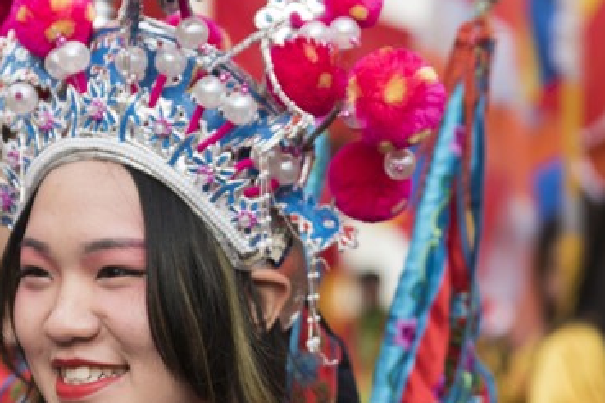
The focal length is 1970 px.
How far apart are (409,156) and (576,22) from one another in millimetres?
5014

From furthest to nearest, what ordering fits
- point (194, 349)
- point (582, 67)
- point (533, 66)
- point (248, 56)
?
point (533, 66) → point (582, 67) → point (248, 56) → point (194, 349)

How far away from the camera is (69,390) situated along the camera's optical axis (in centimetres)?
246

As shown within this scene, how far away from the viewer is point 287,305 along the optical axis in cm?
271

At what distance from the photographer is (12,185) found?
8.73ft

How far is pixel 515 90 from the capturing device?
904cm

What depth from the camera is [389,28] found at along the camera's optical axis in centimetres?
665

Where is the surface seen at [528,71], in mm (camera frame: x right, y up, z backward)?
(1151, 662, -10058)

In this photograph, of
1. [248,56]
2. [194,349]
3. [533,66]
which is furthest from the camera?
[533,66]

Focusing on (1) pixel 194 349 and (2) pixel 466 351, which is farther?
(2) pixel 466 351

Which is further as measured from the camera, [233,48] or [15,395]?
[15,395]

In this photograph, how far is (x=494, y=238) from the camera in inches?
377

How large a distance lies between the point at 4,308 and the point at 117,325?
243mm

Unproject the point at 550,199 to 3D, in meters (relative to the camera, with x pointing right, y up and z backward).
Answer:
(1.23, 0.01, -9.82)

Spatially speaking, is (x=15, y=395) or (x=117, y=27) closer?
(x=117, y=27)

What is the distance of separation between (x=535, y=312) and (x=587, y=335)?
4133mm

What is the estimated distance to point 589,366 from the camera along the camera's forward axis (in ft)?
17.5

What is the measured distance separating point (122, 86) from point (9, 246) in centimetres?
27

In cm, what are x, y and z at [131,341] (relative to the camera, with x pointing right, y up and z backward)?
(-21, -18, -246)

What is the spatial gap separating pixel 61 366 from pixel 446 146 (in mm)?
1130

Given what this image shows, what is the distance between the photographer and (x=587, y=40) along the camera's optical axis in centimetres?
809

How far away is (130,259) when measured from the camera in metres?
2.46

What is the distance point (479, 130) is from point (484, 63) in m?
0.12
